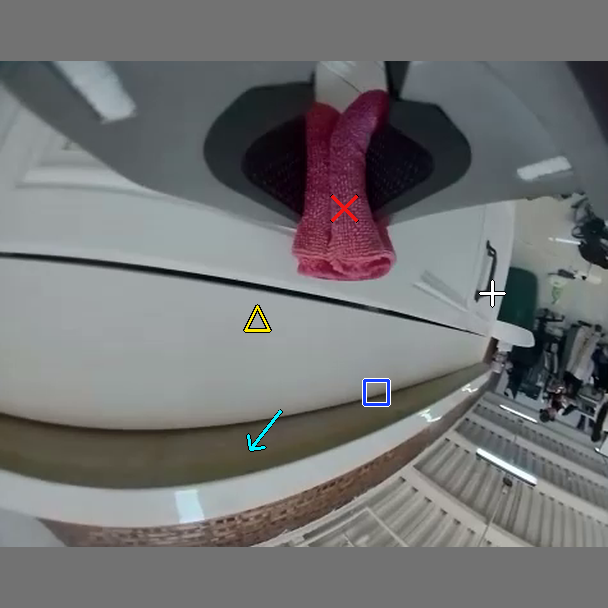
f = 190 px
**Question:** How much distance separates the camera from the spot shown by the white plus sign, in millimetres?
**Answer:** 372 mm

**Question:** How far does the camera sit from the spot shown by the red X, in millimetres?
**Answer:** 65 mm

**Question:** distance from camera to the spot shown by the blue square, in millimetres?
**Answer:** 186 mm

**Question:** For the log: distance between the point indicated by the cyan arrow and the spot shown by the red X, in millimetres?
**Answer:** 135 mm

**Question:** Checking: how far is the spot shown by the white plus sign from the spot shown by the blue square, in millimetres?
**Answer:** 471 mm

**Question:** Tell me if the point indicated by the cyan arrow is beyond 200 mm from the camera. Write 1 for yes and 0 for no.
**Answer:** 0

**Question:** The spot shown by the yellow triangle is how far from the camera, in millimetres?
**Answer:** 111 mm

